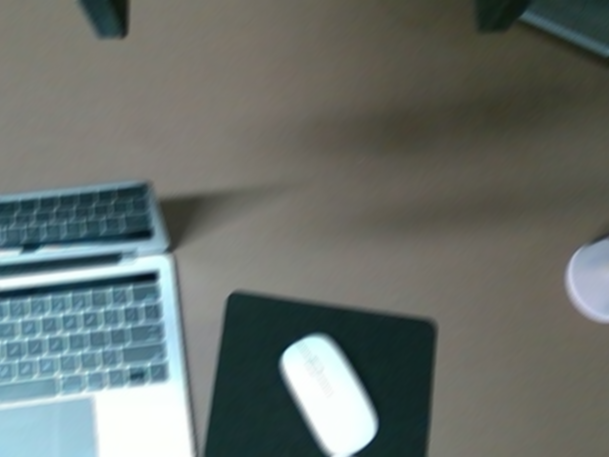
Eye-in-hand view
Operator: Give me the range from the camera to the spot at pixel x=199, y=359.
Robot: About 540 millimeters.
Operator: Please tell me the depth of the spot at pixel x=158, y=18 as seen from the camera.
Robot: About 610 millimeters.
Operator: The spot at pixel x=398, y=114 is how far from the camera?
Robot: About 625 millimeters.
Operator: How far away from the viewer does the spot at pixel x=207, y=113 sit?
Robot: About 595 millimeters.
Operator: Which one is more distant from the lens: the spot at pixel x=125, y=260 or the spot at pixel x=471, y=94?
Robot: The spot at pixel x=471, y=94.
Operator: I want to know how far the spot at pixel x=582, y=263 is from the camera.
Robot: About 591 millimeters.
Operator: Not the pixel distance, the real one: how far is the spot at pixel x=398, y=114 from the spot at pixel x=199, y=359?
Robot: About 321 millimeters.
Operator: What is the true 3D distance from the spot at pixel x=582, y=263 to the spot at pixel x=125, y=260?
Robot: About 441 millimeters.
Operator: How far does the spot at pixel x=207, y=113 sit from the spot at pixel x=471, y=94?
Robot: About 281 millimeters.
